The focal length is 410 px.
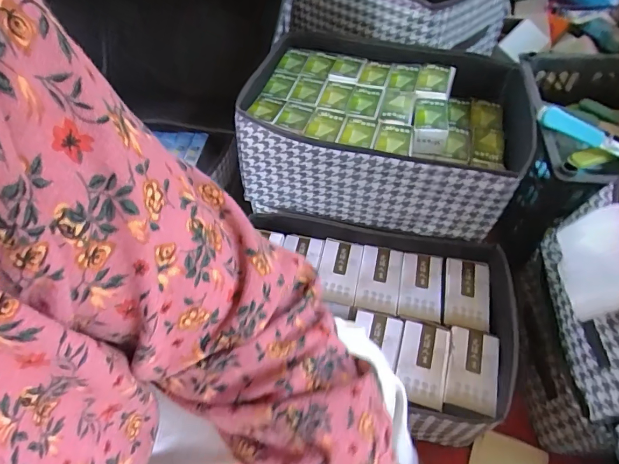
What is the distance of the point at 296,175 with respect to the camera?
0.639m

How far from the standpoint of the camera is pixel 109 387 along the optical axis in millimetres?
184

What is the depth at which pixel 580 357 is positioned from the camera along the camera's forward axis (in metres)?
0.549

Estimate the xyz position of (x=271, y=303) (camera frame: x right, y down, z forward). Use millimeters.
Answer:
(-20, 38, 219)

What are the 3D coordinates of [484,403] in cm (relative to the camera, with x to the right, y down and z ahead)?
(23.9, 23.4, 56.3)

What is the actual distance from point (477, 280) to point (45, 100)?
0.674m

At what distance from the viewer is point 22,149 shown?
117mm

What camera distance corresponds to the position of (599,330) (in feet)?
1.637

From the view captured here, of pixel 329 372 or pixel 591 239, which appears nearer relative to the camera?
pixel 329 372

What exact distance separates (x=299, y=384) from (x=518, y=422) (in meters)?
0.619

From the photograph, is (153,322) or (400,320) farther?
(400,320)

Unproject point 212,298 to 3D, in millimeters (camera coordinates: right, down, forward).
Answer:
(-47, 32, 201)

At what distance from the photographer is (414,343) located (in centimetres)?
61.6

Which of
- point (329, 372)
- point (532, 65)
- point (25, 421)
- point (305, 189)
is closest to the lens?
point (25, 421)

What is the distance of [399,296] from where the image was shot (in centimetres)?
66.2

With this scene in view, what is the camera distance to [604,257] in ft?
1.563

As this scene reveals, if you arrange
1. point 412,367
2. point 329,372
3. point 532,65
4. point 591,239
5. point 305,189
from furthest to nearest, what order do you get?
point 532,65 > point 305,189 > point 412,367 > point 591,239 > point 329,372

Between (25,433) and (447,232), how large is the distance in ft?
1.984

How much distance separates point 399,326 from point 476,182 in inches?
9.59

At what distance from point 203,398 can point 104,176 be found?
0.141 metres

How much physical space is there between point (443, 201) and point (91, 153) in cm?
54.3

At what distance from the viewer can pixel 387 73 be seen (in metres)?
0.747
